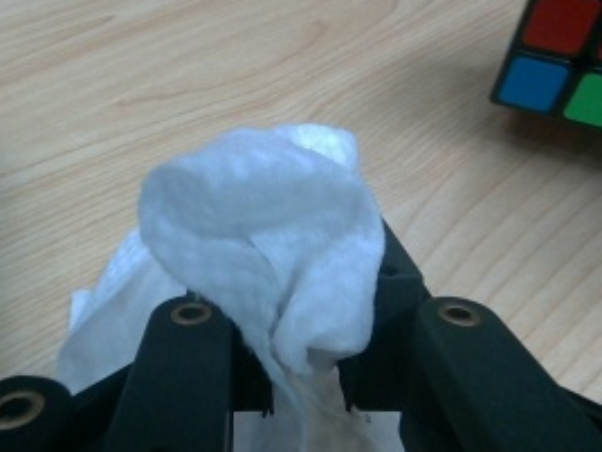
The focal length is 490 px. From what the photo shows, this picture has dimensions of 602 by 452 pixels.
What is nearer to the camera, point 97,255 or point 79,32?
point 97,255

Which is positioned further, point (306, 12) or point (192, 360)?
point (306, 12)

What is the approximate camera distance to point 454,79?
0.198 meters

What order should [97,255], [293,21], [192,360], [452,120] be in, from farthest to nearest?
1. [293,21]
2. [452,120]
3. [97,255]
4. [192,360]

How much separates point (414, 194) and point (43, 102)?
0.138 meters

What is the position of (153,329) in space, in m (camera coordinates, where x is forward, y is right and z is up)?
(0.070, -0.022, -0.015)

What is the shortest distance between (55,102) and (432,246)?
143 mm

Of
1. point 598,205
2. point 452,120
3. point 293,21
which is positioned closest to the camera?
point 598,205

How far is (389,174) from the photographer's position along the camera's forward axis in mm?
164

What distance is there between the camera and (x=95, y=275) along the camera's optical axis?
132 mm

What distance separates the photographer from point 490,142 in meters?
0.177

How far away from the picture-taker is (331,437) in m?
0.095

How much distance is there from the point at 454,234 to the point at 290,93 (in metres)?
0.081

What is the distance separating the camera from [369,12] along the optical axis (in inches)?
8.82

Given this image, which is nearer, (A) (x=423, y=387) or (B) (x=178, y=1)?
(A) (x=423, y=387)

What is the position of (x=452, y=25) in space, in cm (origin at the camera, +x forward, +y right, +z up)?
(22.2, 6.6, 8.8)

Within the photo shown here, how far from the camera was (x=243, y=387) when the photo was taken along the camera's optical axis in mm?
78

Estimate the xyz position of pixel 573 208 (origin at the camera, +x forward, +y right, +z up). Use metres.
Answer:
(0.161, 0.085, 0.006)

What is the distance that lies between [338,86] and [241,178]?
0.126 m

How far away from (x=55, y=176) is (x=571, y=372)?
6.24 inches

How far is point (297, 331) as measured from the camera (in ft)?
0.242

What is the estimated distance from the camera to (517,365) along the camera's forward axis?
0.064 metres

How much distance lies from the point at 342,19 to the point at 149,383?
0.199 meters
